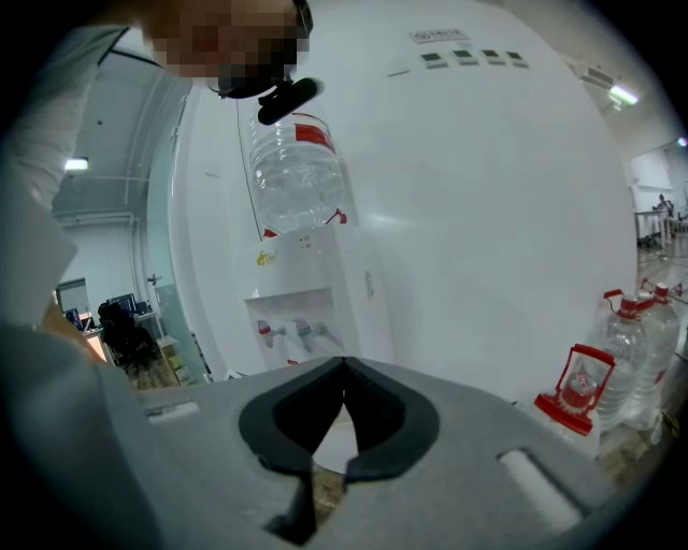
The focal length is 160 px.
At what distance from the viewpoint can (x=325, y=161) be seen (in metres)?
0.343

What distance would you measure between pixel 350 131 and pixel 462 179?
1.326 ft

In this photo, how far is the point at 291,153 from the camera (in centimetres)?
30.2

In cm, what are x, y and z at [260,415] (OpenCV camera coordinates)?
(-3.0, 5.0, 4.3)

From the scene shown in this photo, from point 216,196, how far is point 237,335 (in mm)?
776

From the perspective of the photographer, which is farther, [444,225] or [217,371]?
[217,371]

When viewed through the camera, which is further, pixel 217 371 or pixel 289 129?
pixel 217 371

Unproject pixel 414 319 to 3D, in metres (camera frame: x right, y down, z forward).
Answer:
(0.222, 0.143, 0.483)

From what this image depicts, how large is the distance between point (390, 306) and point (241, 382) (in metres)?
0.492

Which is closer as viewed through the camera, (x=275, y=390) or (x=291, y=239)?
(x=275, y=390)

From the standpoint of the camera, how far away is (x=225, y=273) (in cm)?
73.0

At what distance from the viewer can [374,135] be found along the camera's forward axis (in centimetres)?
43.8

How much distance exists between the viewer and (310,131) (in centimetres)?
31.1

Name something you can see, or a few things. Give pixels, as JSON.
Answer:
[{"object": "clear upturned water bottle", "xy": [299, 173]}]

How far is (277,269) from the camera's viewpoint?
0.282 meters

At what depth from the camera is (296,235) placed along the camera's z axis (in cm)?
25.7

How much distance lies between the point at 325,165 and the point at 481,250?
479mm

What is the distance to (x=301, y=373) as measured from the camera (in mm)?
80
